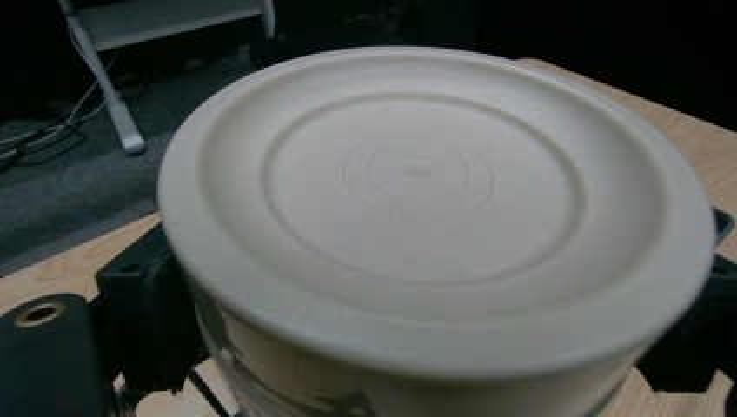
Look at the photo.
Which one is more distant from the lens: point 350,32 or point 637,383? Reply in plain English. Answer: The farther one is point 350,32.
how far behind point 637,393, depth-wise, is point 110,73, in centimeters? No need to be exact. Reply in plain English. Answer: Just about 150 cm.
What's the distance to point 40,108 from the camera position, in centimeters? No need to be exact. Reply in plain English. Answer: Looks like 152 cm.
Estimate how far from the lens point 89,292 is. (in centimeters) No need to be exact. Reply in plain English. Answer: The depth is 25 cm.
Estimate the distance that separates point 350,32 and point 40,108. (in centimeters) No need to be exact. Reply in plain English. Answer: Approximately 135 cm.
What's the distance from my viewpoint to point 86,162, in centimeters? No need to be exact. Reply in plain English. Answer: I'd estimate 135 cm.
